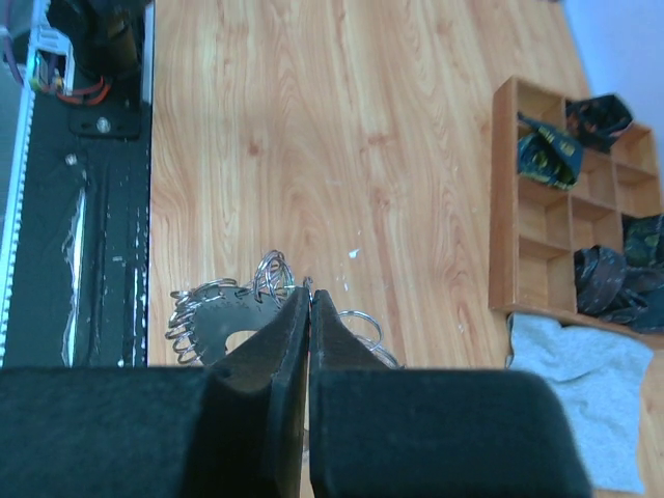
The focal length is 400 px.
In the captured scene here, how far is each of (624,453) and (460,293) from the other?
0.268m

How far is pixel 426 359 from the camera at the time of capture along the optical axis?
46.7cm

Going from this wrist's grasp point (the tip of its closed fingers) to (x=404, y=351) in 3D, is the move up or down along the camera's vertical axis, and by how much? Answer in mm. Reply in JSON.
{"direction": "down", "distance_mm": 101}

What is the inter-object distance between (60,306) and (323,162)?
0.325 metres

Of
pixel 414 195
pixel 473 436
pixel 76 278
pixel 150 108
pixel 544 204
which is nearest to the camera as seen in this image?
pixel 473 436

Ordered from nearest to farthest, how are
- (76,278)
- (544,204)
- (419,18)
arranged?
1. (76,278)
2. (544,204)
3. (419,18)

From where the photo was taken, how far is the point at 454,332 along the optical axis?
19.20 inches

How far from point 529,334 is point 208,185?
423mm

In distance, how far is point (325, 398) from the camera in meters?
0.032

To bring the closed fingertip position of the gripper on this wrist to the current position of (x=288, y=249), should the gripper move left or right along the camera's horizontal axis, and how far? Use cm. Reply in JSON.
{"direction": "left", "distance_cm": 3.9}

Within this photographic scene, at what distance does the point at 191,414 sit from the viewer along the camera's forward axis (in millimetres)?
31

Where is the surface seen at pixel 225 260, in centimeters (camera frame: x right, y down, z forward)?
(-11.2, 1.6, 44.0)

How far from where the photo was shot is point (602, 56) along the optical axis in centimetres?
71.1

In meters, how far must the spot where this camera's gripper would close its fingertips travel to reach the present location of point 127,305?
0.320

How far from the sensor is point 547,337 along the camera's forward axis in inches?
18.91

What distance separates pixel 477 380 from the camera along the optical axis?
3.3 cm

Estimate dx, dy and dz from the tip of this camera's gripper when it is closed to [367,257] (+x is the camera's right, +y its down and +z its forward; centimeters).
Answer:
(5.3, -0.6, 33.8)

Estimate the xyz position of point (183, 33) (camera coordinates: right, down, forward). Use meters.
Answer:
(-0.188, -0.274, 0.515)

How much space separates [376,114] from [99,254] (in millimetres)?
385

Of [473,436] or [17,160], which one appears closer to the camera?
[473,436]

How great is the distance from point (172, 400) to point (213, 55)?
56.6 centimetres

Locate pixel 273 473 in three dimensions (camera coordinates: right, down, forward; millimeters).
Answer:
(-9, 35, 62)

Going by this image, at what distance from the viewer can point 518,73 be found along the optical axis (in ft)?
2.184

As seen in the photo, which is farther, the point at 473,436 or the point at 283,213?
the point at 283,213

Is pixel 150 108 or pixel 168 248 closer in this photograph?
pixel 168 248

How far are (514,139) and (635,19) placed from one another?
1.172ft

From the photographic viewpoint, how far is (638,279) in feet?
1.627
